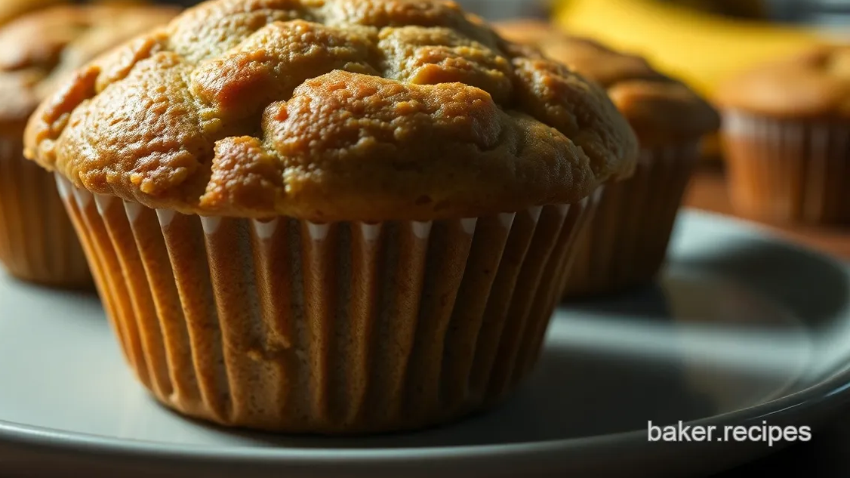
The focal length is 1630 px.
closer to camera (the banana bunch vs the browned muffin dome at (330, 112)): browned muffin dome
